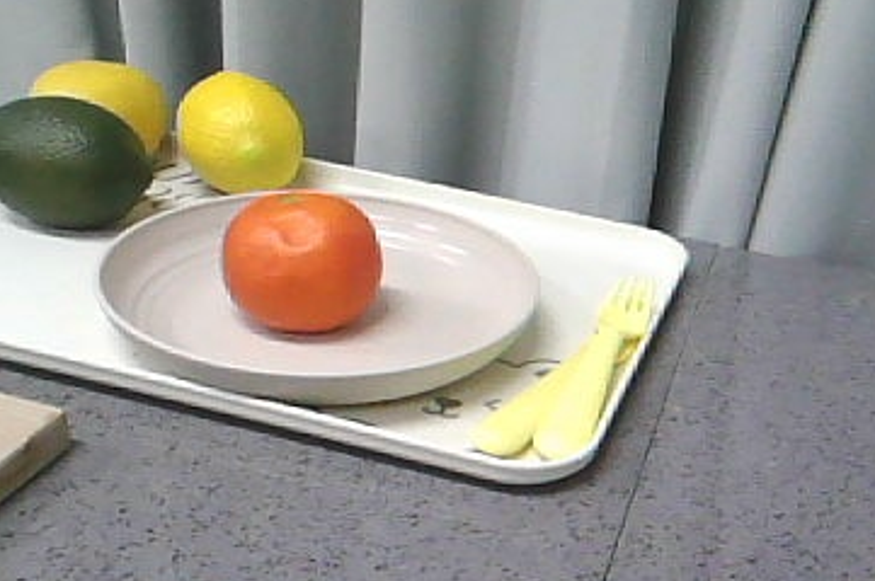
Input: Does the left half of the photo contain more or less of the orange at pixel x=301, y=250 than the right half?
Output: more
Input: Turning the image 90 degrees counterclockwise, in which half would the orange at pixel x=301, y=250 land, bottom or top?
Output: bottom
